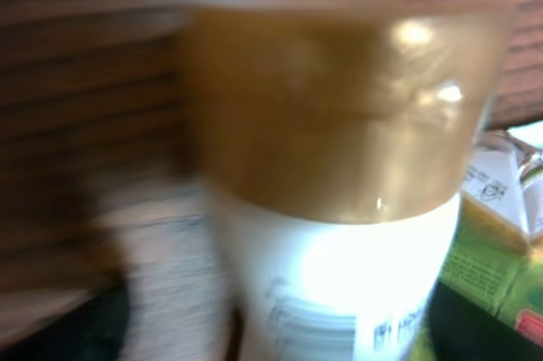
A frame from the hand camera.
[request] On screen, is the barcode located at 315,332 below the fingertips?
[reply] Yes.
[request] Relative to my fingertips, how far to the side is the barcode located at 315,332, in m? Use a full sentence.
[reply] In the left-right direction, the barcode located at 315,332 is displaced from the claw by 0.012 m to the right.
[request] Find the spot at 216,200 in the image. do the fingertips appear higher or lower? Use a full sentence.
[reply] The fingertips are lower in the image.
